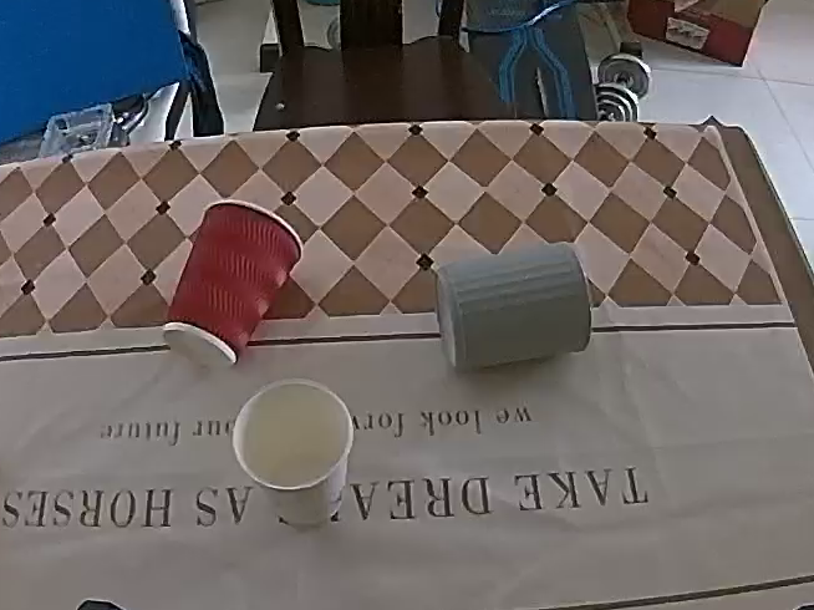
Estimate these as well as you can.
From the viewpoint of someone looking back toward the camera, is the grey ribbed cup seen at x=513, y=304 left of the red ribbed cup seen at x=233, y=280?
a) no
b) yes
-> b)
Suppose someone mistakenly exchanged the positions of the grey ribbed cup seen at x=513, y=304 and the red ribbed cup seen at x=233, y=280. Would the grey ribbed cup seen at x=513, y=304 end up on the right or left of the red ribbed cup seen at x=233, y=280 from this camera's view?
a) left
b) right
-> a)
